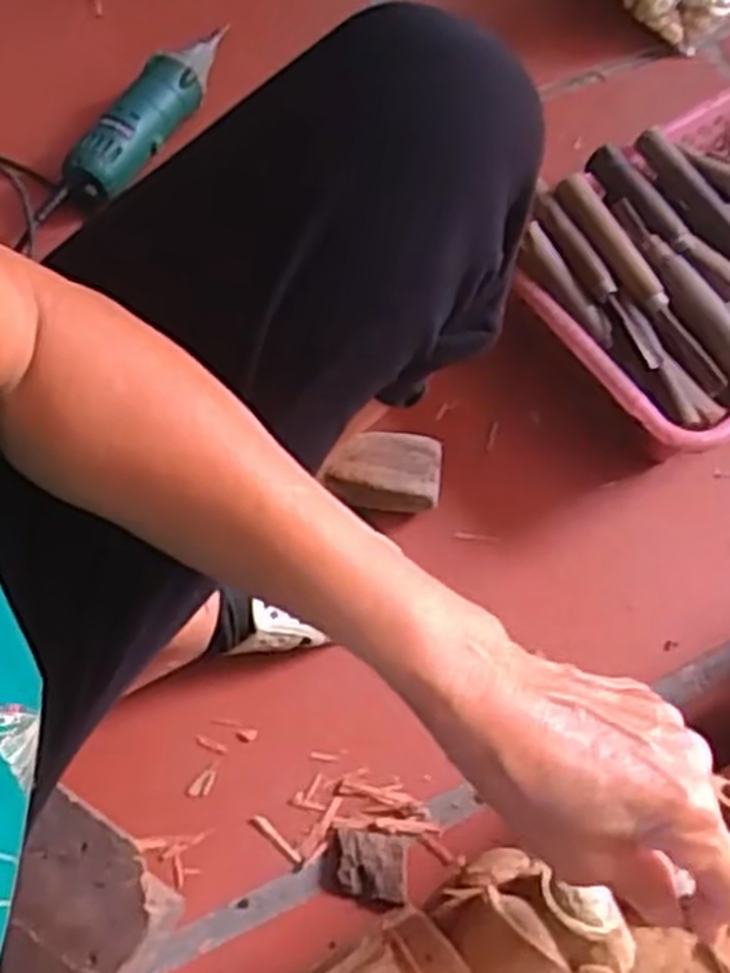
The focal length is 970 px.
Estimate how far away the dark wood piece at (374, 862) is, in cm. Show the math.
Opposite edges: (369, 830), (369, 904)
Real size ~ 4.5 cm
Size in the image = 904 - 830 = 74 px
Distance from the camera = focal length * real size / size in the image = 970 * 4.5 / 74 = 59.0 cm
